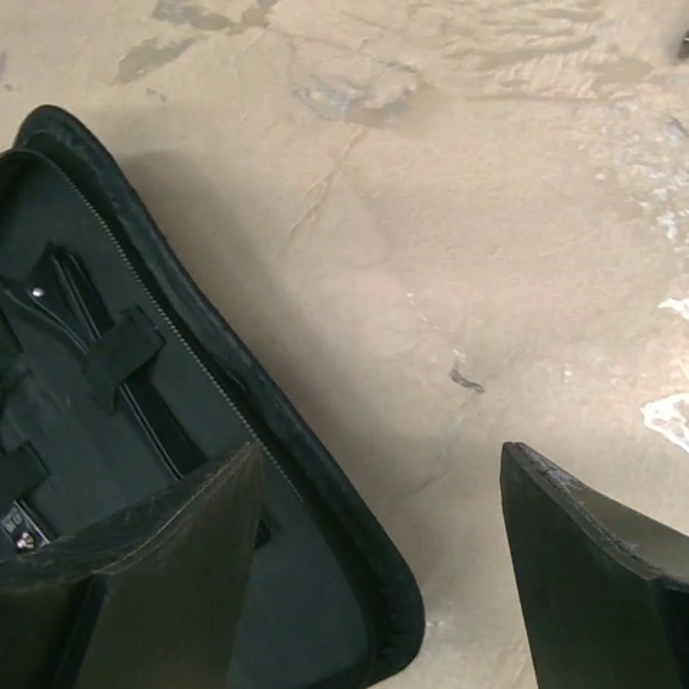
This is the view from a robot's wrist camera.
Should the hand be moved left or right to match up with the black zip case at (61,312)?
[A] right
[B] left

B

Sideways distance, fingertips to the cased scissors?
[A] 13 cm to the left
[B] 13 cm to the right

A

Quick check: fingertips to the black zip case, along the approach axis, how far?
[A] 4 cm
[B] 8 cm

B

How much does the wrist need to advance for the fingertips to be even with the cased scissors? Measure in centimetres. Round it.

3 cm.

